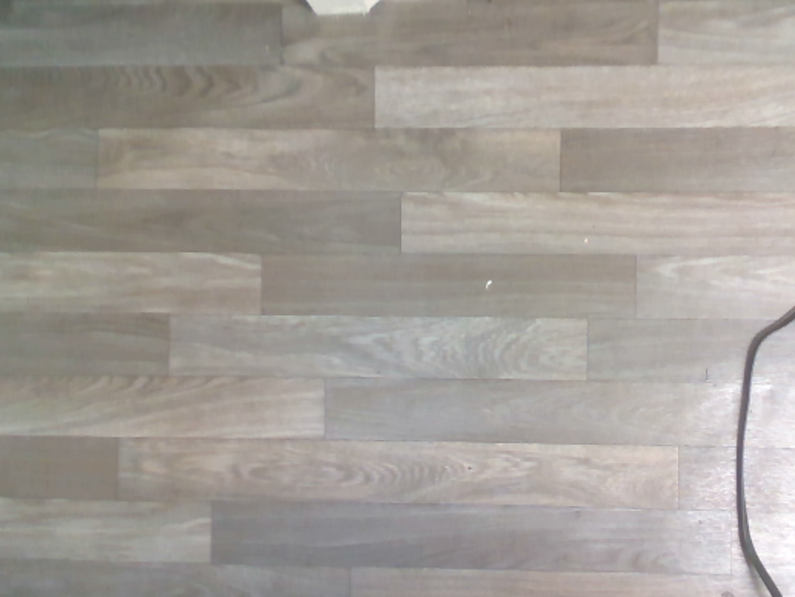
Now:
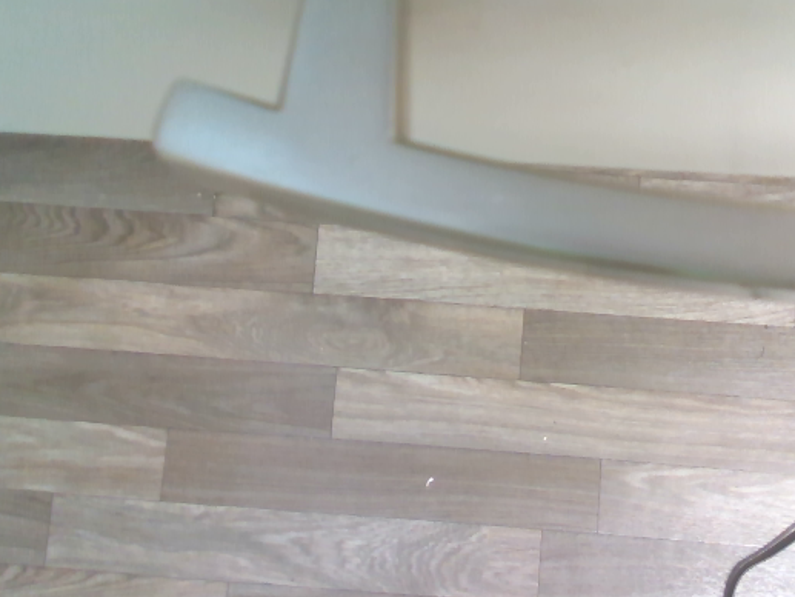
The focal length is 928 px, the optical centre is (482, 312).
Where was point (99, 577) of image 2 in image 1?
[216, 381]
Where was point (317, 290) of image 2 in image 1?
[378, 125]
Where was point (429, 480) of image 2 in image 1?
[488, 283]
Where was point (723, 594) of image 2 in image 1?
[745, 361]
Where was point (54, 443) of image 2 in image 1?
[166, 272]
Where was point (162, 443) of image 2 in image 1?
[258, 266]
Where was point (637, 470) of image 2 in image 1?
[667, 262]
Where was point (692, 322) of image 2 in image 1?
[711, 129]
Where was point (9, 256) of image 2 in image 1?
[108, 113]
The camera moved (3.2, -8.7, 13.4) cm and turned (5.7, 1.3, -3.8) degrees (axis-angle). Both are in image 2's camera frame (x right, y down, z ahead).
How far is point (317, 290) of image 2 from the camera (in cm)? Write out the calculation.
Same point in image 1: (378, 125)
Lens distortion: small
With the camera's turn undone = (378, 125) rotated by (-5.7, -1.3, 3.8) degrees = (368, 212)
Disparity in y = 212 - 290 = -78 px
Pixels from centre = 212 - 312 = -100 px
Depth = (focal length × move down - pixels from centre × move ahead) / disparity = (928 × (-8.7) - (-100) × 13.4) / (-78) = (-8073.6 - (-1340)) / (-78) = -6733.6 / (-78) = 86.3 cm
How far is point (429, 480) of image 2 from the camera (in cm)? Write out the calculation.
Same point in image 1: (488, 283)
Lens distortion: small
With the camera's turn undone = (488, 283) rotated by (-5.7, -1.3, 3.8) degrees = (466, 375)
Disparity in y = 375 - 480 = -105 px
Pixels from centre = 375 - 312 = 63 px
Depth = (focal length × move down - pixels from centre × move ahead) / disparity = (928 × (-8.7) - 63 × 13.4) / (-105) = (-8073.6 - 844.2) / (-105) = -8917.8 / (-105) = 84.9 cm
